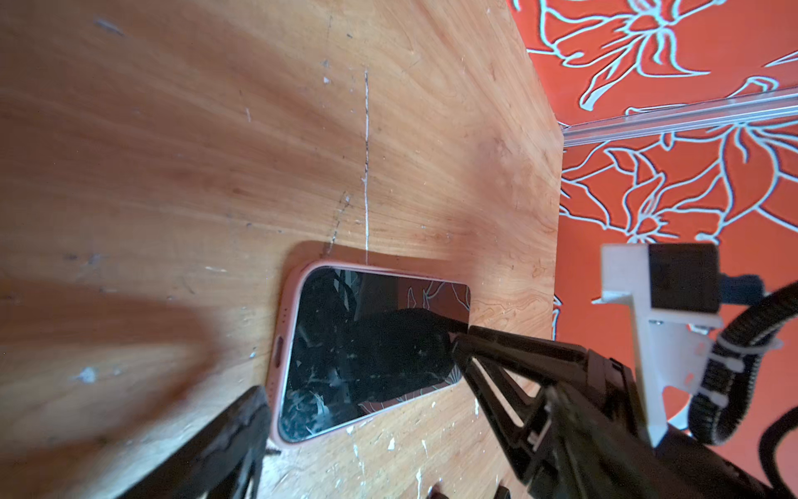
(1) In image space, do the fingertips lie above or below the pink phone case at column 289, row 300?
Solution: Below
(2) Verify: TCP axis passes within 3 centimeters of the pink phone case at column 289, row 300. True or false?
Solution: False
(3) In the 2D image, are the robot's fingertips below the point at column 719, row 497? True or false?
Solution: False
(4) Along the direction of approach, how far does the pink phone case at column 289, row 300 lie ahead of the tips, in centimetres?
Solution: 3
